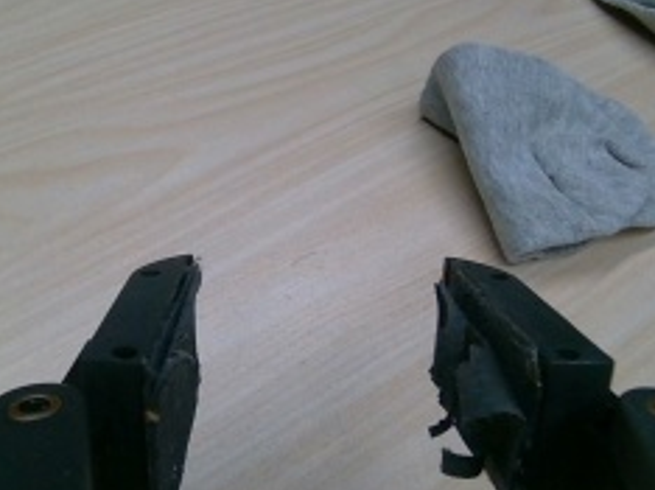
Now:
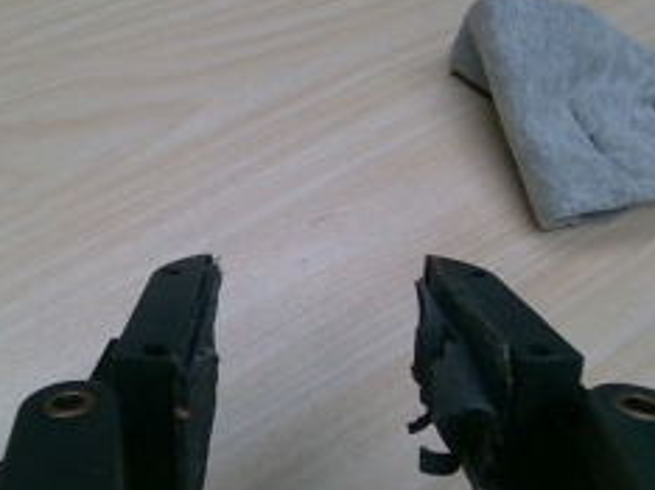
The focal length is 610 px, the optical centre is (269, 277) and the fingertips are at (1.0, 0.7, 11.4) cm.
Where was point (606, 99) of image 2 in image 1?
[562, 142]
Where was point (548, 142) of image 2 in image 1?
[511, 182]
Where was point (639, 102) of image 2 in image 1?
[593, 144]
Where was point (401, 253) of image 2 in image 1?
[379, 288]
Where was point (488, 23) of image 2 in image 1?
[452, 75]
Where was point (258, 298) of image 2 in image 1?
[245, 333]
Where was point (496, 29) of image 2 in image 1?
[460, 80]
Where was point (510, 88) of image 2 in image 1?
[475, 133]
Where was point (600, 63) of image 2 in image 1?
[556, 109]
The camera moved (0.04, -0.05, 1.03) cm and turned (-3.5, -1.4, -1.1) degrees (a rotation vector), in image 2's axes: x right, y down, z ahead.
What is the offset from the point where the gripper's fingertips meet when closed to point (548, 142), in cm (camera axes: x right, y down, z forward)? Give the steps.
Match in image 1: (511, 182)
Lens distortion: small
With the camera's turn undone = (511, 182) rotated by (3.5, 1.4, 1.1) degrees = (533, 147)
Disparity in x = 533 − 548 = -15 px
Pixels from centre = 533 − 269 = 264 px
Depth = (focal length × move right − pixels from centre × move ahead) ÷ disparity = (610 × 0.04 − 264 × 1.03) ÷ (-15) = (24.4 − 271.92) ÷ (-15) = -247.52 ÷ (-15) = 16.5 cm
Right of the camera = (x − centre x) × depth ÷ focal length = (548 − 269) × 16.5 ÷ 610 = 7.5 cm
Down from the camera = (y − centre y) × depth ÷ focal length = (142 − 277) × 16.5 ÷ 610 = -3.7 cm
From the fingertips = (right, down, depth) − fingertips = (7.5, -3.7, 16.5) − (1.0, 0.7, 11.4) = (6.5, -4.4, 5.1) cm
Between the fingers? no
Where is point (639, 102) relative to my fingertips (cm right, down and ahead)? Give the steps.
Match in image 1: (593, 144)
Lens distortion: small
With the camera's turn undone = (593, 144) rotated by (3.5, 1.4, 1.1) degrees = (620, 109)
Disparity in x = 620 − 639 = -19 px
Pixels from centre = 620 − 269 = 351 px
Depth = (focal length × move right − pixels from centre × move ahead) ÷ disparity = (610 × 0.04 − 351 × 1.03) ÷ (-19) = (24.4 − 361.53) ÷ (-19) = -337.13 ÷ (-19) = 17.7 cm
Right of the camera = (x − centre x) × depth ÷ focal length = (639 − 269) × 17.7 ÷ 610 = 10.7 cm
Down from the camera = (y − centre y) × depth ÷ focal length = (102 − 277) × 17.7 ÷ 610 = -5.1 cm
From the fingertips = (right, down, depth) − fingertips = (10.7, -5.1, 17.7) − (1.0, 0.7, 11.4) = (9.7, -5.8, 6.3) cm
Between the fingers? no
